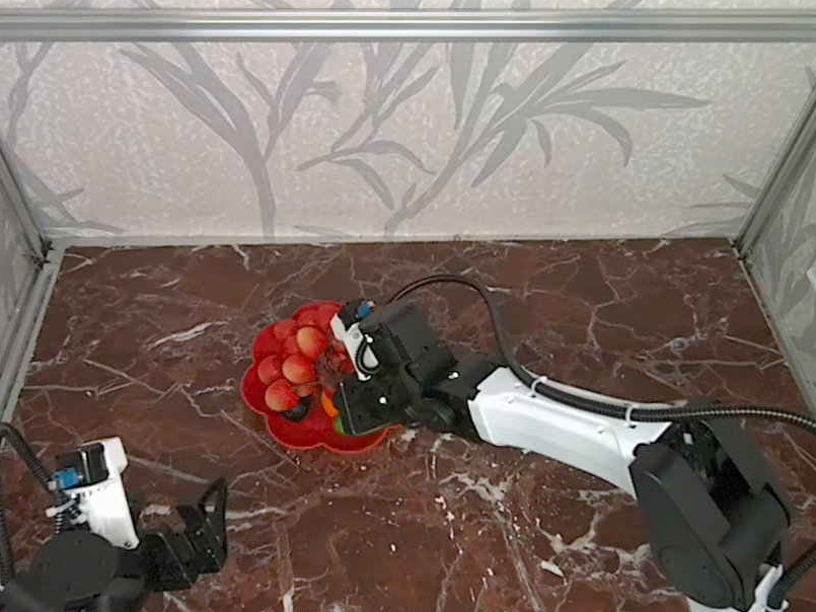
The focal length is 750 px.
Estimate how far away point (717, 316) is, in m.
1.15
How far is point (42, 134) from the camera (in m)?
1.11
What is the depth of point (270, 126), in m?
1.11
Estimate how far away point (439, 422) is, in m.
0.70
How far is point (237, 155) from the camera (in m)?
1.15
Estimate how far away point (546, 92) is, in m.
1.08
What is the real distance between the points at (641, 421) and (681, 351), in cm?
60.8
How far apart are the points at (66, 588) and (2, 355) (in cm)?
75.6
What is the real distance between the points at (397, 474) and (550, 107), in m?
0.57
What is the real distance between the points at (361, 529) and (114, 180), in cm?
66.5
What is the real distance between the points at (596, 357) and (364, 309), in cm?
42.8
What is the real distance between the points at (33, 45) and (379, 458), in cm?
72.1
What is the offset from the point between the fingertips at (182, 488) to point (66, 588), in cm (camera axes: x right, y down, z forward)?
-2.5, 1.2, -22.2
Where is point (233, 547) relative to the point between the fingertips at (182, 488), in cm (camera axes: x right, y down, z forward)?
1.6, 12.0, 19.6
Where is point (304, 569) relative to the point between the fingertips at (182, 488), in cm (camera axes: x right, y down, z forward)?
10.4, 13.9, 17.4
